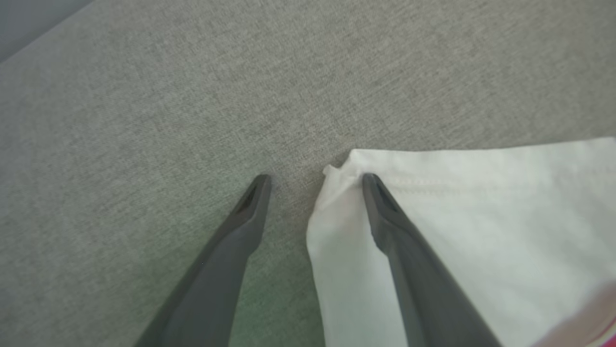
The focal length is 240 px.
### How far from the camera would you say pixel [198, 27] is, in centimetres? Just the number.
9.2

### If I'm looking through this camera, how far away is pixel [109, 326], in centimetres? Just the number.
8.9

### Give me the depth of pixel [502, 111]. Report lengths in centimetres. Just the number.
9.6

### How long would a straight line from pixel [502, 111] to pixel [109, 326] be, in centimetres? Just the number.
18.4

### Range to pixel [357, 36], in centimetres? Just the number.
9.7

